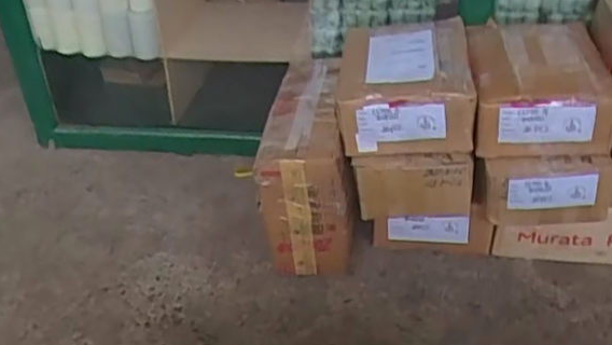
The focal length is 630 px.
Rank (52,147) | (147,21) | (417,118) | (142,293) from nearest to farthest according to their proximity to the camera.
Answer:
1. (417,118)
2. (142,293)
3. (147,21)
4. (52,147)

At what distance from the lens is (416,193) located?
1.286m

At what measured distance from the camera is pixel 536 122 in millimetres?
1280

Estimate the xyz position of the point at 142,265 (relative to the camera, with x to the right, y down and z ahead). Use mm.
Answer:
(-355, 203, 1374)

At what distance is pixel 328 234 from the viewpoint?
1287 millimetres

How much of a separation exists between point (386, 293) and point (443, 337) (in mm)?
145

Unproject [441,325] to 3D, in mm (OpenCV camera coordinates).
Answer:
(268, 302, 1252)

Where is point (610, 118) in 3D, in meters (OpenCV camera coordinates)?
(0.629, -0.112, 1.300)

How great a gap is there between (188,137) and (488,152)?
2.637 ft

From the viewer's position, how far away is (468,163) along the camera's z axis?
1.290m

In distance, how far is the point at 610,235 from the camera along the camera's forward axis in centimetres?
140.1

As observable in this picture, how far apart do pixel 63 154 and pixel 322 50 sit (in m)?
0.769

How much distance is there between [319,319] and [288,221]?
0.685ft

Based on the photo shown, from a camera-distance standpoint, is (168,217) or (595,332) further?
(168,217)

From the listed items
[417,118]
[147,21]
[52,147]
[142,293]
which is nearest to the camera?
[417,118]

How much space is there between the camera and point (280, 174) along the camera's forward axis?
1204mm

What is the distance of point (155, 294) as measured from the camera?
1.333m

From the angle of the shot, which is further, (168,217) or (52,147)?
(52,147)

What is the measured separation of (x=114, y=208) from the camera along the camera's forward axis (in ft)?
5.222

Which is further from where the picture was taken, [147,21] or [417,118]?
[147,21]

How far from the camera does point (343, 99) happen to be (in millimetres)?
1210

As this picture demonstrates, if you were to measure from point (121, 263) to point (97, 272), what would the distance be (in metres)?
0.054

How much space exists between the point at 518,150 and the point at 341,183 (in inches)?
15.32
